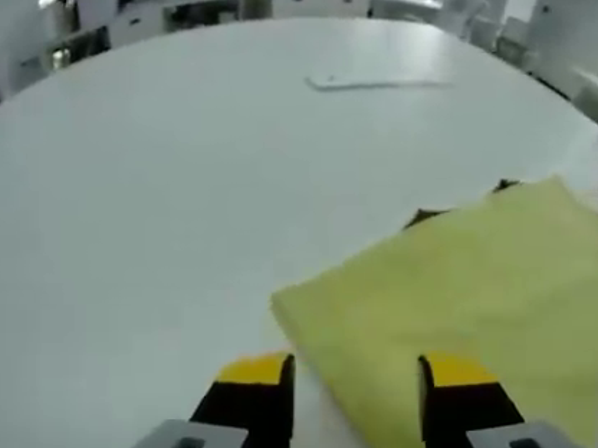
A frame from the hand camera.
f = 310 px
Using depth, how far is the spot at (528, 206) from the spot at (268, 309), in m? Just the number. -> 0.260
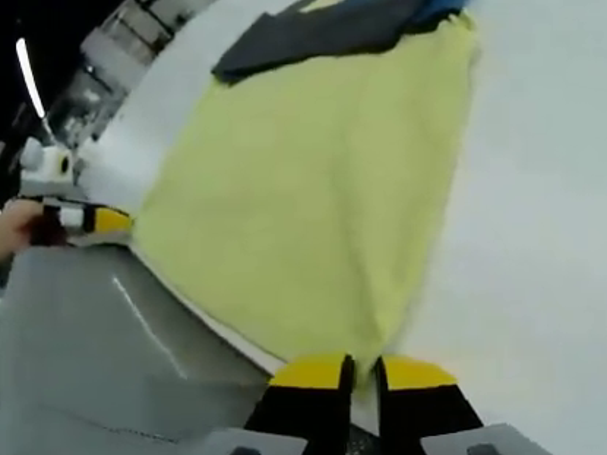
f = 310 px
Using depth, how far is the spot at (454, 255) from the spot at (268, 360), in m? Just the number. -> 0.106
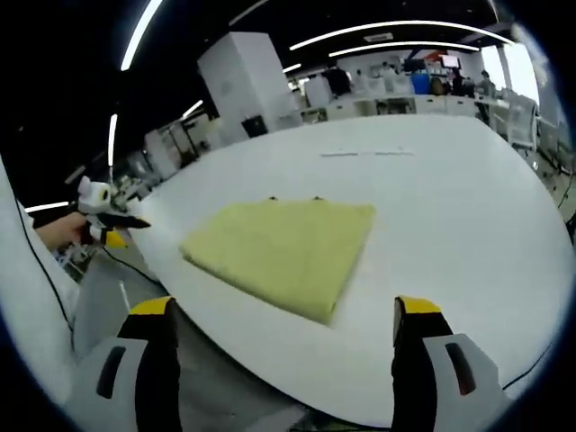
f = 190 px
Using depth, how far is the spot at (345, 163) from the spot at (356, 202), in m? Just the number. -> 0.201
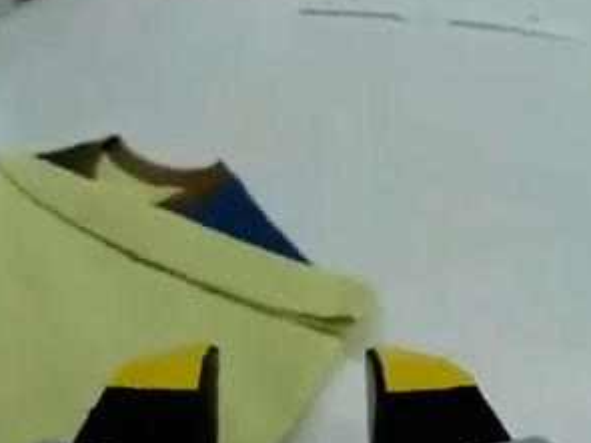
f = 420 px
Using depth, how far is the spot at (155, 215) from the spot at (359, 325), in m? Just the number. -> 0.132
